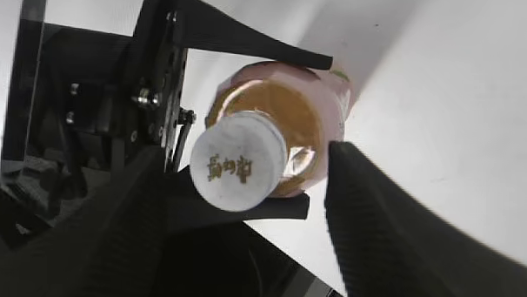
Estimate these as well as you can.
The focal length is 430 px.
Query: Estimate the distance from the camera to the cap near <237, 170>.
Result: Close to 0.136m.
